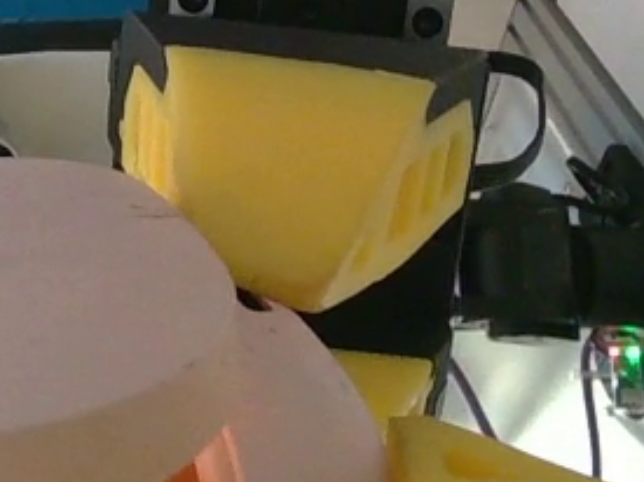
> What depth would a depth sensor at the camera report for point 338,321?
Approximately 7.1 inches
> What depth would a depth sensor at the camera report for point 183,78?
Approximately 4.2 inches
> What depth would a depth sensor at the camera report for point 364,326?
Approximately 7.1 inches
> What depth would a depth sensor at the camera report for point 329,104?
Approximately 4.2 inches
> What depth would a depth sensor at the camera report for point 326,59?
Approximately 4.6 inches
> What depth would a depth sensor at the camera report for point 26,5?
Approximately 28.6 inches
